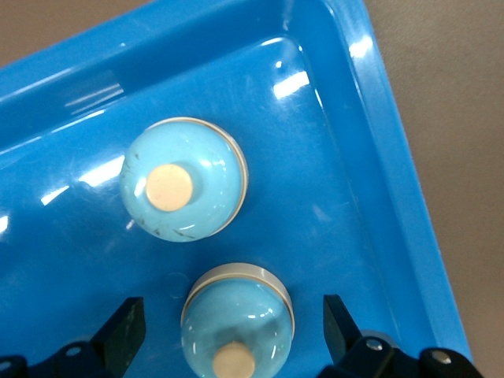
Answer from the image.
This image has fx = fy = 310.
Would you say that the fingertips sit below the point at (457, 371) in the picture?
No.
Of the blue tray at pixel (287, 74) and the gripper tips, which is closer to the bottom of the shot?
The gripper tips are closer to the bottom edge than the blue tray at pixel (287, 74).
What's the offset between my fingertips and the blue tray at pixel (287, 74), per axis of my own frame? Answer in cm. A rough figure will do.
About 3 centimeters right, 12 centimeters up and 1 centimeter forward.
